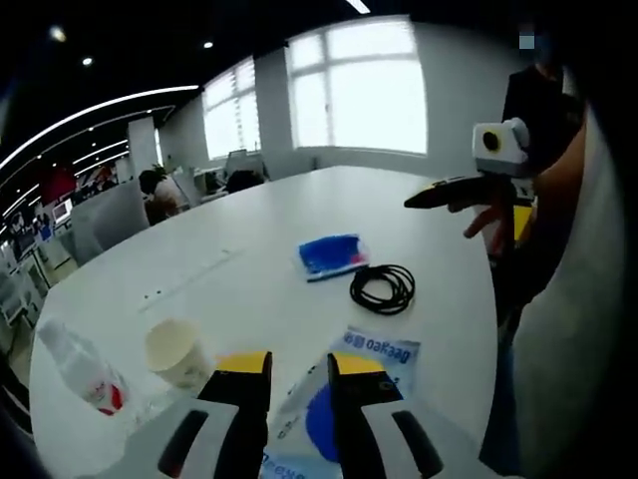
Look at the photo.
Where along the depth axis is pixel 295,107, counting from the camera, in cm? 247.8 cm, roughly.
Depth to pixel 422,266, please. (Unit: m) Around 0.389 m.
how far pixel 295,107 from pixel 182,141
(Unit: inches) Around 149.9 in.
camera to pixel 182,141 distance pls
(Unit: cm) It's 434.5 cm away.
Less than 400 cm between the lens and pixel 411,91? yes
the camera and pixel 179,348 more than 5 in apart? yes
